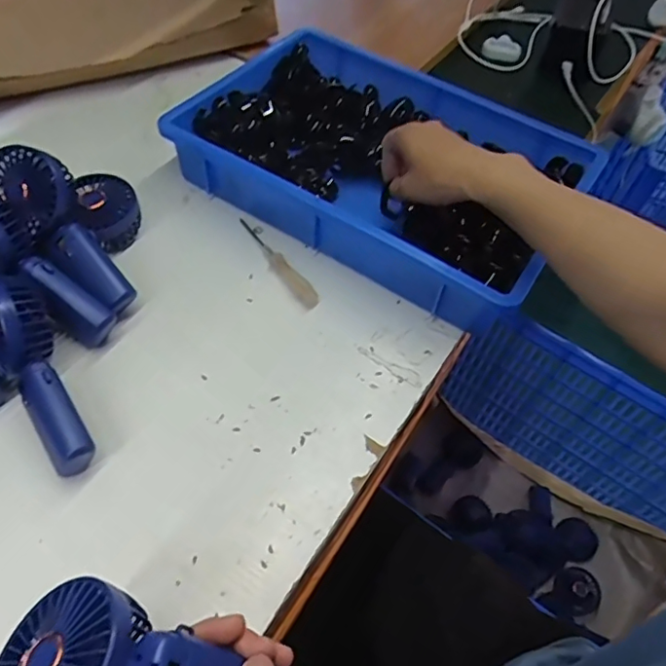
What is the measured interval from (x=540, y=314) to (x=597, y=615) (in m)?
0.648

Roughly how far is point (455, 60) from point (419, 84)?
0.297 metres

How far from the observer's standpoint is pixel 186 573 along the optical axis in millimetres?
420

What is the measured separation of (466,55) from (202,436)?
75.6 cm

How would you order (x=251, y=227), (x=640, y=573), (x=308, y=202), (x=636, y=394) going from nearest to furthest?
(x=308, y=202), (x=251, y=227), (x=636, y=394), (x=640, y=573)

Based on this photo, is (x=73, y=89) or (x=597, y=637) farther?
(x=597, y=637)

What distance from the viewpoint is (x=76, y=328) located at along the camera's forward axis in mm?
510

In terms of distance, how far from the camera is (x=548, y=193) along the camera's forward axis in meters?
0.461

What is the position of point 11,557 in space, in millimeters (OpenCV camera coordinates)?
(-245, 171, 424)

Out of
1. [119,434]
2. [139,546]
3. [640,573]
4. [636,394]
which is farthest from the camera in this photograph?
[640,573]

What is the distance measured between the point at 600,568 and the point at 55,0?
1508 millimetres

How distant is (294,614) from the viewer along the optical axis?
1.443ft

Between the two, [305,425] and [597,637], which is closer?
[305,425]

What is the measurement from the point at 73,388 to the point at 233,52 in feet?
1.983

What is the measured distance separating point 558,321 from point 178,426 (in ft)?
2.723

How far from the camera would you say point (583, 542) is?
1230mm

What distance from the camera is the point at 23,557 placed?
425 millimetres

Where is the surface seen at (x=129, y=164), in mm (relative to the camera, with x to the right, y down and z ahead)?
(-290, -241, 792)

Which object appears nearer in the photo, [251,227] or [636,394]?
[251,227]

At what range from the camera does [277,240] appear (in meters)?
0.625

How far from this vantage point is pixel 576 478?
1314 millimetres

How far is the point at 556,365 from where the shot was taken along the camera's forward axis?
1.131m

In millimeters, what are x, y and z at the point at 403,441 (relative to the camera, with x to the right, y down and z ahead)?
(66, 102, 520)
